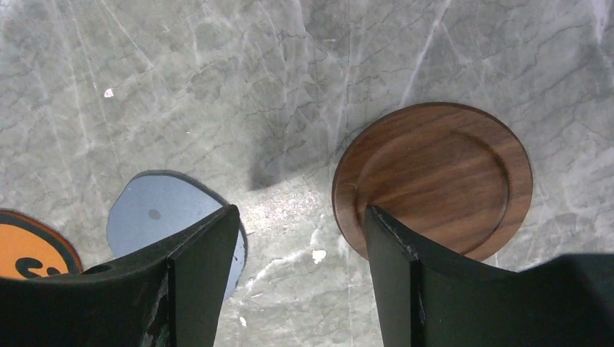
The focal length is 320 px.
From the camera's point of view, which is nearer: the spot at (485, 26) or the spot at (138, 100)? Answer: The spot at (485, 26).
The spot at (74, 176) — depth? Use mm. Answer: The spot at (74, 176) sits about 172 mm away.
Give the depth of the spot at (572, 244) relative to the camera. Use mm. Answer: Roughly 154 mm from the viewpoint.
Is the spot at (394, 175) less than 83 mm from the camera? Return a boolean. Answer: false
